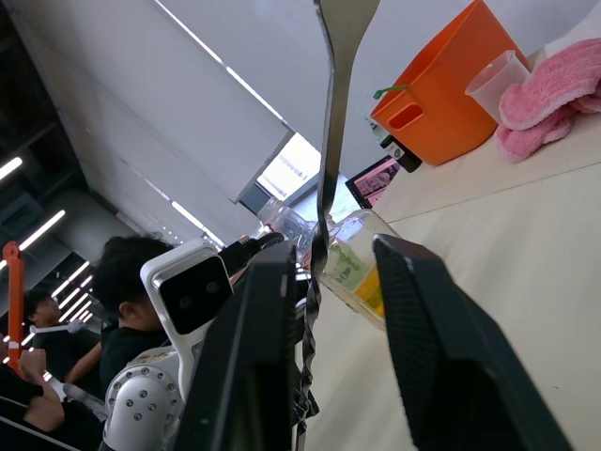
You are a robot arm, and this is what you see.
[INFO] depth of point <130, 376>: 27.1cm
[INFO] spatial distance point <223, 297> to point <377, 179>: 90.9cm
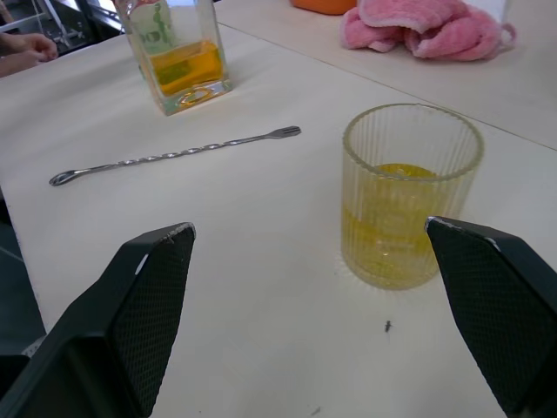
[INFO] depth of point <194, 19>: 34.9cm
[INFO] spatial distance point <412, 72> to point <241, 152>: 22.8cm
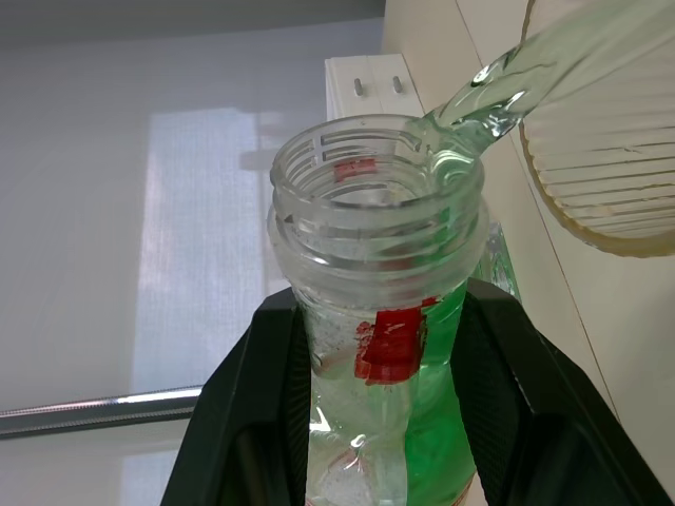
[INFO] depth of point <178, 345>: 76.2cm
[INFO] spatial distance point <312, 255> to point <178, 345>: 77.0cm
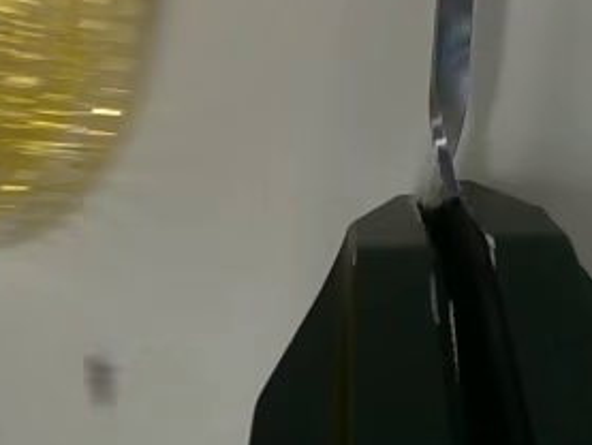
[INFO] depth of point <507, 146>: 9.8cm
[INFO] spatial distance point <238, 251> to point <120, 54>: 3.4cm
